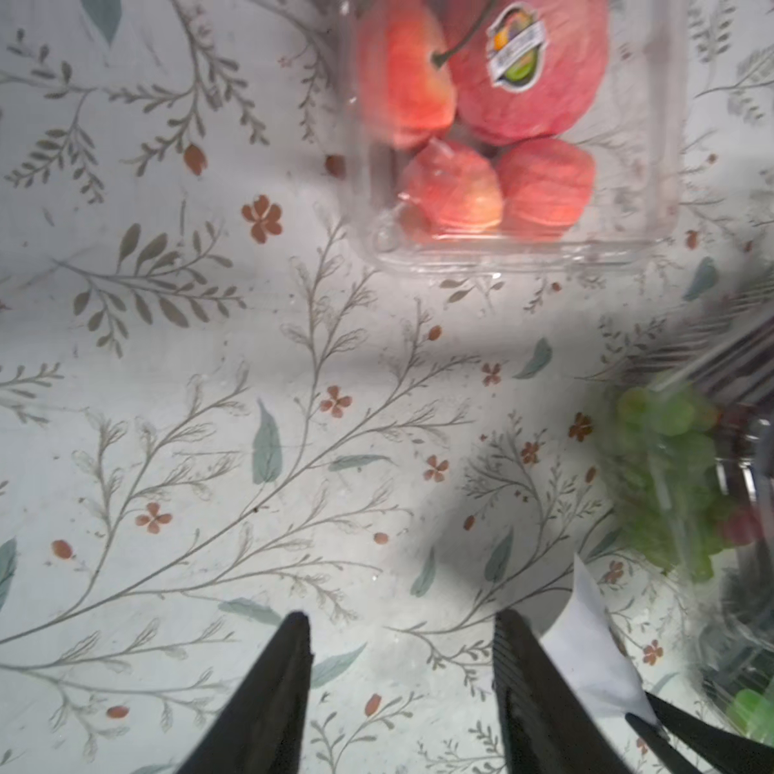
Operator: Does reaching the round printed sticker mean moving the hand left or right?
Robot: Right.
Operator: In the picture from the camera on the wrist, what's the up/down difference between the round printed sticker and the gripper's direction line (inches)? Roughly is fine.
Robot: 5 inches up.
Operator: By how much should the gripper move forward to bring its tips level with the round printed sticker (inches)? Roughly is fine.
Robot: 4 inches.
